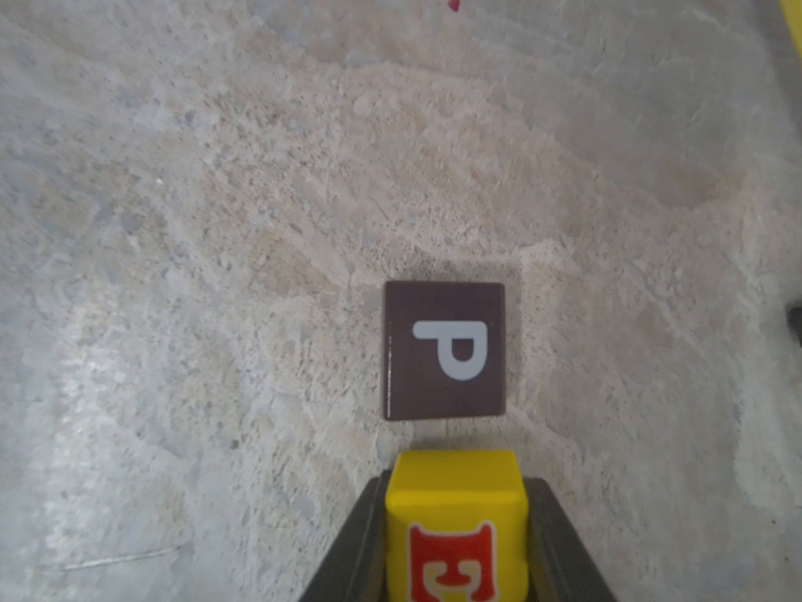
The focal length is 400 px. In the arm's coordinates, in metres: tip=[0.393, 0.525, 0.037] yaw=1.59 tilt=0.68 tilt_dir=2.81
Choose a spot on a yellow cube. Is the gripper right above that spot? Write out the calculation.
Yellow cube: at (456, 493)
Going straight down, the gripper lands at: (457, 497)
Error right in the picture ≈ -0.005 m
Error up in the picture ≈ 0.006 m
Picture right, in the arm's axes = (cos(yaw), sin(yaw)) = (cos(1.59), sin(1.59)) = (-0.019, 1.000)
Picture up, in the arm's axes = (-sin(yaw), cos(yaw)) = (-1.000, -0.019)
Move = error right × picture right + error up × picture up = -0.005 × (-0.019, 1.000) + 0.006 × (-1.000, -0.019) = (-0.006, -0.005) m
Target = tip + move = (0.393, 0.525) + (-0.006, -0.005) = (0.387, 0.520) m
Length of the move = √((-0.006)² + (-0.005)²) = 0.008 m
Lined up (within 0.02 m)? 0.008 < 0.02, so yes
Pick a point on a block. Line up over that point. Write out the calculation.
Block: at (444, 320)
Going straight down, the gripper lands at: (457, 497)
Error right in the picture ≈ -0.004 m
Error up in the picture ≈ 0.039 m
Picture right, in the arm's axes = (cos(yaw), sin(yaw)) = (cos(1.59), sin(1.59)) = (-0.019, 1.000)
Picture up, in the arm's axes = (-sin(yaw), cos(yaw)) = (-1.000, -0.019)
Move = error right × picture right + error up × picture up = -0.004 × (-0.019, 1.000) + 0.039 × (-1.000, -0.019) = (-0.039, -0.005) m
Target = tip + move = (0.393, 0.525) + (-0.039, -0.005) = (0.354, 0.520) m
Length of the move = √((-0.039)² + (-0.005)²) = 0.039 m
Lined up before the move (within 0.02 m)? 0.039 ≥ 0.02, so no
